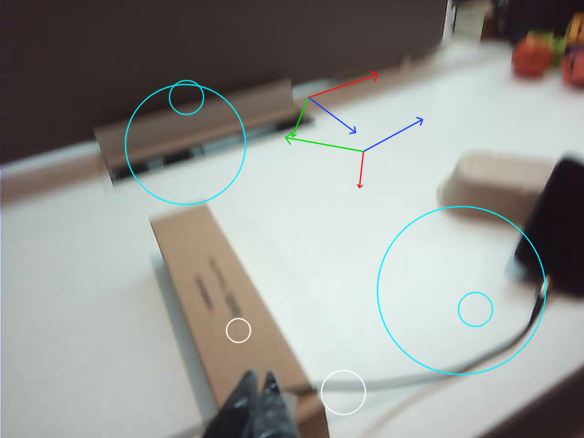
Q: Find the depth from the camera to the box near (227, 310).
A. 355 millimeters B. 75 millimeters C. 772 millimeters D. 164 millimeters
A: A
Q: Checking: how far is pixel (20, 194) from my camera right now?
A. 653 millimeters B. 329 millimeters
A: A
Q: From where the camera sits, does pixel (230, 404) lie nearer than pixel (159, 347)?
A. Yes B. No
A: A
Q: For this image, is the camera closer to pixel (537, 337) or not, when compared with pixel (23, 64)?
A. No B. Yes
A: B
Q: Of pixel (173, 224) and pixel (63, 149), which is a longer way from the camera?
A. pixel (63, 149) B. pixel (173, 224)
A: A
